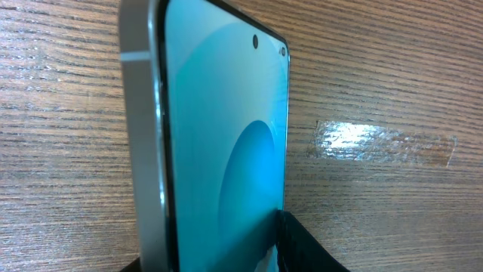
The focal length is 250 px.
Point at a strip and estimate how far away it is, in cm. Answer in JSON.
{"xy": [346, 140], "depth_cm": 11.3}
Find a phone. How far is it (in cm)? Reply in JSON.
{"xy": [205, 59], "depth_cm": 6.0}
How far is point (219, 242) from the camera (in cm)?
6.8
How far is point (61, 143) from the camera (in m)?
0.083
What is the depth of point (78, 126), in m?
0.083
